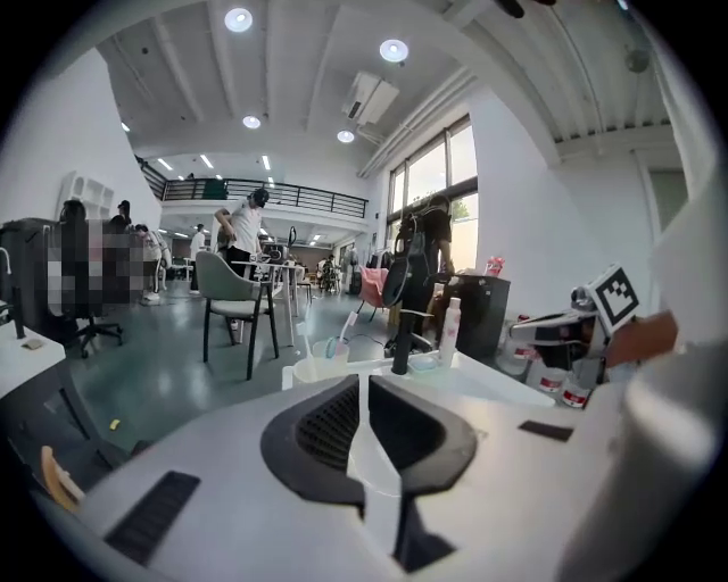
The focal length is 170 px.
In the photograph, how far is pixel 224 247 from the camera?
1.52 m

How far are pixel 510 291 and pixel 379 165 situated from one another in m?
5.81

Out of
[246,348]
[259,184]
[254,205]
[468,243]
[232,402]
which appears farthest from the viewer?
[259,184]

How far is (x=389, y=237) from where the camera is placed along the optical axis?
5610 mm

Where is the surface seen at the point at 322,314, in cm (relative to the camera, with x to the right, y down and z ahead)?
(-67.7, 39.7, 280.6)

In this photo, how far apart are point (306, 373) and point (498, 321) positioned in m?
2.18

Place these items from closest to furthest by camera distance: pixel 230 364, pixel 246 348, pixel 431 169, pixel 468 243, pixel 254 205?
pixel 230 364
pixel 246 348
pixel 254 205
pixel 468 243
pixel 431 169

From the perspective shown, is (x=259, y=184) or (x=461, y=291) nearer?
(x=461, y=291)

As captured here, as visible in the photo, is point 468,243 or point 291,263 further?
point 468,243

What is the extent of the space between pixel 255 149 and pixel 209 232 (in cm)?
343.1

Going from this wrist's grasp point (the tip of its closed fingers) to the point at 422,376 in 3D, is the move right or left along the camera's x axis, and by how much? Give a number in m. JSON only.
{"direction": "right", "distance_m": 0.157}

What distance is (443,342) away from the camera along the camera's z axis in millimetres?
508

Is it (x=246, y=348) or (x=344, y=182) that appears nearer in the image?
(x=246, y=348)

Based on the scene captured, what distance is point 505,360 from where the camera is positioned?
4.523 feet

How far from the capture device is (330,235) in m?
6.97

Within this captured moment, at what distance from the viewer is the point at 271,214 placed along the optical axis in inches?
206.74

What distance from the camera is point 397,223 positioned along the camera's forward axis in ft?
17.15

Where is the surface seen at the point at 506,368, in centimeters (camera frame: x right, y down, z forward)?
(145.3, 79.6, 135.9)

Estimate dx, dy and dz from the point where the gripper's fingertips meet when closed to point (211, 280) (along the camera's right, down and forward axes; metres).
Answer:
(-0.885, -0.113, 0.694)

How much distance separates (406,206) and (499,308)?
4.05m

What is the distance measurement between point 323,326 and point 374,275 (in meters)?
1.43

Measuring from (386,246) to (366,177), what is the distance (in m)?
3.21

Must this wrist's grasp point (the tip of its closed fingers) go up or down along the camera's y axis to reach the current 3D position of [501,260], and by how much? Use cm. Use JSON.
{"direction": "up", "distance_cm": 38.0}

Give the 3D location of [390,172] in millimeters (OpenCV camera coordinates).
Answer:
(985, -4252, 5432)

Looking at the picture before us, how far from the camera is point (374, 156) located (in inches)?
194.65

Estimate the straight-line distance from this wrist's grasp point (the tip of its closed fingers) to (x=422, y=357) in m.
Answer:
0.46

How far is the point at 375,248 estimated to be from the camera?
18.574 feet
